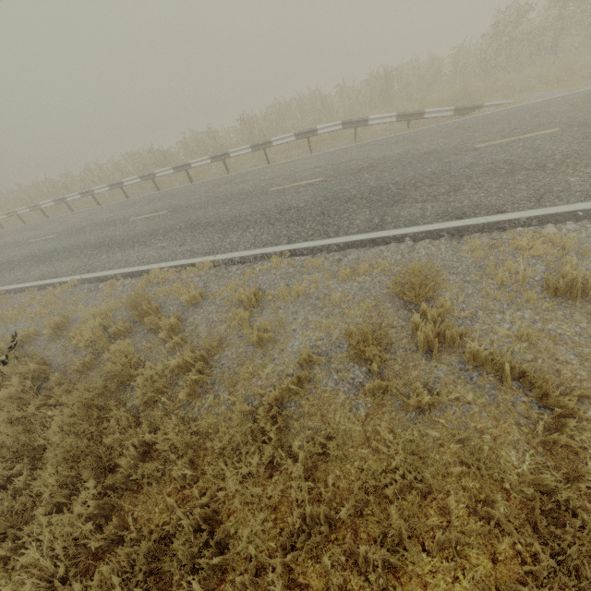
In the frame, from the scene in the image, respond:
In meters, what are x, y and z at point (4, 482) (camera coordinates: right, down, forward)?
(-3.94, 2.53, 3.99)

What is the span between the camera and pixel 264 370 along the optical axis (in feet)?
13.5

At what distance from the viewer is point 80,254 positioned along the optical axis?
9.88 m

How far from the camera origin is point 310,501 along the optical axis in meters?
2.99

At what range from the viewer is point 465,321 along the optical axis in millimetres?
3924

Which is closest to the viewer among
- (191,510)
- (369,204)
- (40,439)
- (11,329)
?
(191,510)

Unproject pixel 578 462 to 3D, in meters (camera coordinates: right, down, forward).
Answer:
(2.51, 1.48, 2.62)

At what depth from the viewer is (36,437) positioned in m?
4.21

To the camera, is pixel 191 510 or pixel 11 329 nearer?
pixel 191 510

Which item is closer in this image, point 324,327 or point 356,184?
point 324,327

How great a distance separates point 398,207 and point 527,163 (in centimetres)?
283

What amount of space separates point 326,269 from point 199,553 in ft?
14.5

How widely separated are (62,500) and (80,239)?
410 inches

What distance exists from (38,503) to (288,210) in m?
7.14

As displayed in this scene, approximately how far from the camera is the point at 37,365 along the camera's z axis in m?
5.33

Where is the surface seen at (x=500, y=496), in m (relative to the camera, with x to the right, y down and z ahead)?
(1.65, 1.62, 2.38)

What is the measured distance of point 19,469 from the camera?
13.3 feet

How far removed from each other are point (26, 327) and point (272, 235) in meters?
6.53

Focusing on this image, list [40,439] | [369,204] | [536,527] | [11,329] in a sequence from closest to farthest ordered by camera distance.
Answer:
[536,527], [40,439], [369,204], [11,329]

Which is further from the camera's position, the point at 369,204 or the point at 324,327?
the point at 369,204

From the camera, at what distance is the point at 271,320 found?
16.3 feet

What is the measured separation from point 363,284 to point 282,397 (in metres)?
2.39

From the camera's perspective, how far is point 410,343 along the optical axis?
12.8 feet
